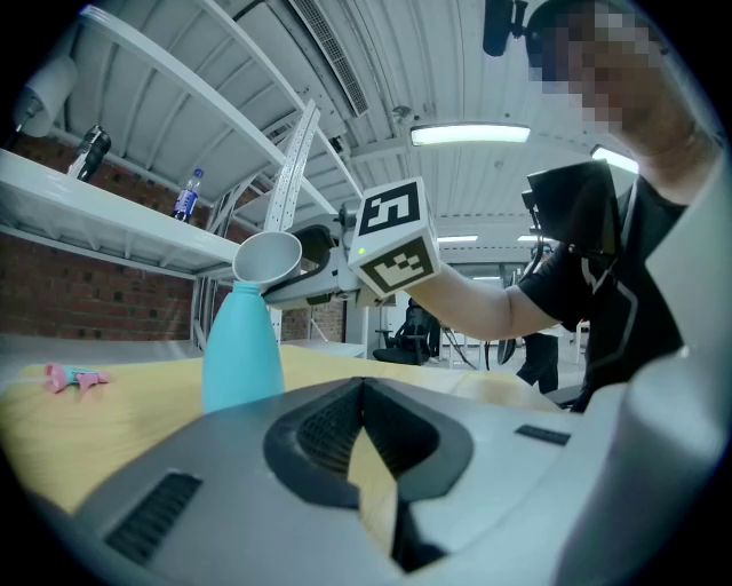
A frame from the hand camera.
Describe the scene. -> A person in a black shirt operates a hand-held gripper with a marker cube on it, holding a light-coloured cup near a turquoise bottle on a yellow surface. Another gripper fills the foreground, and a white shelf with a few items stands on the left. Behind them is a bright indoor workspace with ceiling lights and an office chair.
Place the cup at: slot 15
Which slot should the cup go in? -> Slot 15
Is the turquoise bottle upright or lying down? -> Upright
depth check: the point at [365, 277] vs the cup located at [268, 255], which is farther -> The cup located at [268, 255] is more distant.
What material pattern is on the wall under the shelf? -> Brick
